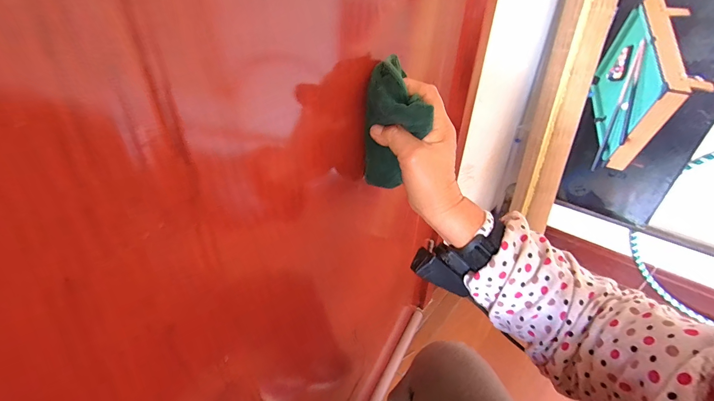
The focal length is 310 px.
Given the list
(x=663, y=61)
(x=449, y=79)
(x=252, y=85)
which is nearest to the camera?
(x=449, y=79)

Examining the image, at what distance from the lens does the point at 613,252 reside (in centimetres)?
124.5

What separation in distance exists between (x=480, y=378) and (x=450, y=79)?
60.9 centimetres

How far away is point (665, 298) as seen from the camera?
46.73 inches

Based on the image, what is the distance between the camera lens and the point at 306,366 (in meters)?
0.825

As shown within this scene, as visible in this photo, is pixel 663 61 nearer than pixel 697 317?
Yes

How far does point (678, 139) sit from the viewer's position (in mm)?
956

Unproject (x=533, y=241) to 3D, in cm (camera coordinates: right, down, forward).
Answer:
(17.8, 4.1, 31.7)

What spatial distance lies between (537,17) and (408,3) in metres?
0.436

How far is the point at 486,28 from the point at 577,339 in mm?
602

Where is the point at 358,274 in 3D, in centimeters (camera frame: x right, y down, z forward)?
(0.4, 24.9, 104.3)

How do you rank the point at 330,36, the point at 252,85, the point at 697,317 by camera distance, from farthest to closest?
1. the point at 252,85
2. the point at 330,36
3. the point at 697,317

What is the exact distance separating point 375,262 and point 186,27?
1720 millimetres

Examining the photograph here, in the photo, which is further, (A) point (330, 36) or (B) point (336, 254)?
(A) point (330, 36)

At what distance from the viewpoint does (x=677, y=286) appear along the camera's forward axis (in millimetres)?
1162

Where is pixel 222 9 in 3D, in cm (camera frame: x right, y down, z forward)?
(-75.9, -107.2, 177.2)

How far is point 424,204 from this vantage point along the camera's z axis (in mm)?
316

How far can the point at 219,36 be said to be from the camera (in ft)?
6.060

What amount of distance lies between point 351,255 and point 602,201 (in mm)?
913

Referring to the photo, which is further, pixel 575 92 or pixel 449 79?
pixel 575 92

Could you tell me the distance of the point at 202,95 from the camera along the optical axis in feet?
6.394

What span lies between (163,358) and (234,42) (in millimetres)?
1795

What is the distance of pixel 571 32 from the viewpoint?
96.2 centimetres
